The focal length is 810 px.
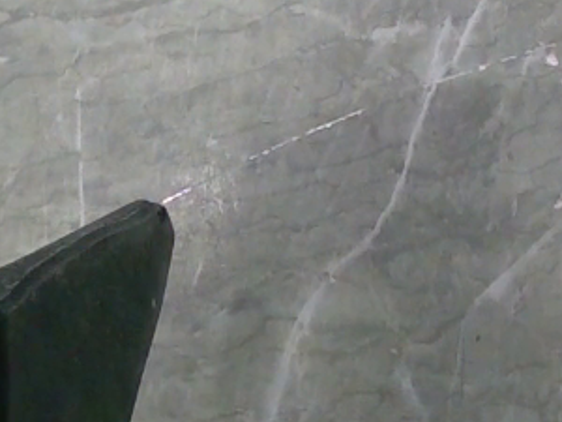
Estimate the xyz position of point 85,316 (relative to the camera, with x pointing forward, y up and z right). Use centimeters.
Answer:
(12.1, -1.4, -2.6)

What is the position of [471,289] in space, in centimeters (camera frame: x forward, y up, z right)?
(17.7, -1.7, 4.2)

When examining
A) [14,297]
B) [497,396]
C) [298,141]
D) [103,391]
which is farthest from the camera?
[298,141]

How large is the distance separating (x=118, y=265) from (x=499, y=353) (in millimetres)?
85

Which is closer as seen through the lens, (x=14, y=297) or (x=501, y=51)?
(x=14, y=297)

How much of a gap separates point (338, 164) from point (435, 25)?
1.68 inches

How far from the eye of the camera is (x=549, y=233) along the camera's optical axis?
0.580 feet

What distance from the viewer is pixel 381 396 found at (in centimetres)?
17.5

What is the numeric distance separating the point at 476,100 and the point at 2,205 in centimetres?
11.3

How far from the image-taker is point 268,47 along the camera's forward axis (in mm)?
200

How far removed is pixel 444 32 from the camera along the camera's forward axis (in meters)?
0.193

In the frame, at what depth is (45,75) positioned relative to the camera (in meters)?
0.208

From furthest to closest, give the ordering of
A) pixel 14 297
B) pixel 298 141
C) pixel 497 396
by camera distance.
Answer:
pixel 298 141, pixel 497 396, pixel 14 297

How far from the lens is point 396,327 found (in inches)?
7.01

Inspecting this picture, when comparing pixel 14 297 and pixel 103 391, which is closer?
pixel 14 297

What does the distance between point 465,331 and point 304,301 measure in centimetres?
3.6

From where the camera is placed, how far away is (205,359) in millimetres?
184

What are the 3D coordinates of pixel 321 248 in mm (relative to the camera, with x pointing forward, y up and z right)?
(185, -8, 10)

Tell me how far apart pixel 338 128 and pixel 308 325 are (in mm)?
46

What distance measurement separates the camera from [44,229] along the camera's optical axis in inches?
7.78

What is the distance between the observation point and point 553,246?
17.6 cm

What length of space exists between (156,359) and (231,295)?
20 millimetres
